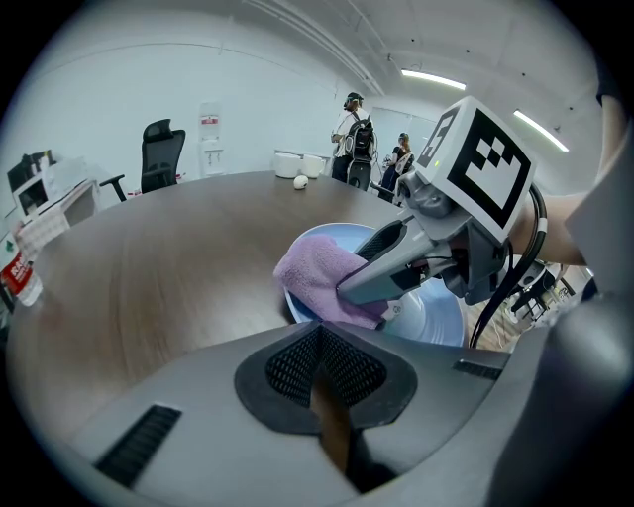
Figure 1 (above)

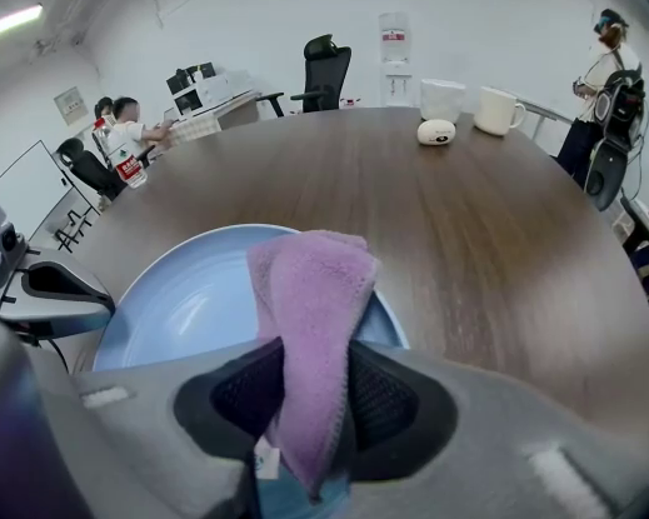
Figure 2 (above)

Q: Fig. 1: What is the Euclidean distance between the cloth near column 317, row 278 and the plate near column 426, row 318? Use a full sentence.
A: The direct distance between the cloth near column 317, row 278 and the plate near column 426, row 318 works out to 164 mm.
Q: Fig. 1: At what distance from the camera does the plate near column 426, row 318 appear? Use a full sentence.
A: The plate near column 426, row 318 has a depth from the camera of 168 mm.
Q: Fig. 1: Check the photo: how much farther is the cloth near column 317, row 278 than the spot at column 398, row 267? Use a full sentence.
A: The depth of the cloth near column 317, row 278 exceeds that of the spot at column 398, row 267 by 35 mm.
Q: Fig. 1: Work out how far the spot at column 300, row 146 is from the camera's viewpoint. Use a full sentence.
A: The spot at column 300, row 146 lies at roughly 2849 mm from the camera.
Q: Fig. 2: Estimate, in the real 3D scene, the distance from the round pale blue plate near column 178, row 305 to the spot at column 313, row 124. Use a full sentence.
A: A straight line from the round pale blue plate near column 178, row 305 to the spot at column 313, row 124 would be 471 mm long.
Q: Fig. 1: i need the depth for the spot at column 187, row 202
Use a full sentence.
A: The camera sees the spot at column 187, row 202 at a depth of 291 mm.
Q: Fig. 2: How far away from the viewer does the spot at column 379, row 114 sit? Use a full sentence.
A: The camera sees the spot at column 379, row 114 at a depth of 405 mm.
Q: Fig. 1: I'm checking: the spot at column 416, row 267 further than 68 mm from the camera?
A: yes
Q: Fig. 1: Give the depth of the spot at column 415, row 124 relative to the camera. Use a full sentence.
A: The spot at column 415, row 124 appears at a camera distance of 3177 mm.
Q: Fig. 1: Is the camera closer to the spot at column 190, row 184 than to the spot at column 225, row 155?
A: yes
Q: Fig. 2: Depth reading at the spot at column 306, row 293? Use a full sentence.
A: Along the camera's viewing axis, the spot at column 306, row 293 is 101 mm out.
